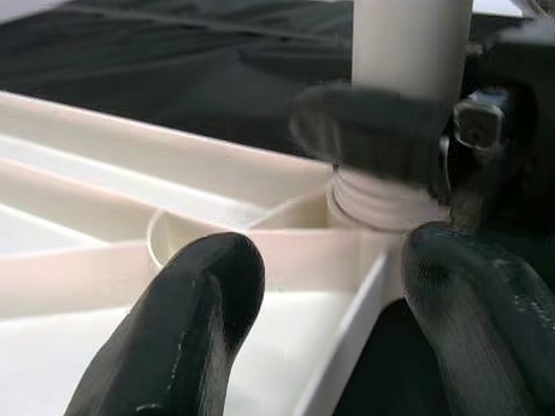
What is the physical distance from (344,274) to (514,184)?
0.218ft

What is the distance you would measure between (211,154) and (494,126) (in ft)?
0.42

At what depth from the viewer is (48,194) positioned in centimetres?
22.4

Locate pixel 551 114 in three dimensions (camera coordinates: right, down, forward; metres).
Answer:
(0.066, -0.022, 0.116)

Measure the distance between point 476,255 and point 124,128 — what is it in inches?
7.47

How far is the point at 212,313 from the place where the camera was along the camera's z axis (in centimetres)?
7.0

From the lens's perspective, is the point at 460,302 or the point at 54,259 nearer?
the point at 460,302

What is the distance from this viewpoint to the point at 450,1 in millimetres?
126

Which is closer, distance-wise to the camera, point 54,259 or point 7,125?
point 54,259

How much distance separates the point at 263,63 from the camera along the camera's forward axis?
1.159 ft

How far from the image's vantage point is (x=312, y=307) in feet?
0.56

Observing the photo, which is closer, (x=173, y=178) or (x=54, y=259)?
(x=54, y=259)

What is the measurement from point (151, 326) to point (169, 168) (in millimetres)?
169

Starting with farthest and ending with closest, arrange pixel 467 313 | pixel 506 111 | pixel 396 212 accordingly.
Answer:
pixel 396 212, pixel 506 111, pixel 467 313

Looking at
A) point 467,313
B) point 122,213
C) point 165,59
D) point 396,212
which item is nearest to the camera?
point 467,313

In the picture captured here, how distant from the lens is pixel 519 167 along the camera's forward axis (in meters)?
0.12

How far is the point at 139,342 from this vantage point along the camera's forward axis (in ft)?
0.20

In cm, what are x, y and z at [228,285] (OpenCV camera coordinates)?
(-0.8, 1.3, 8.2)

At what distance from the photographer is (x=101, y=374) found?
61mm

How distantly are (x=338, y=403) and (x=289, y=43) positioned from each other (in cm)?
29.8

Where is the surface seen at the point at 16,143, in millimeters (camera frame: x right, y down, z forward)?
(-143, -35, 271)

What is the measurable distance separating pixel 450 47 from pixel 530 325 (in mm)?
92

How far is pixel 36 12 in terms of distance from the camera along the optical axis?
50.6 centimetres
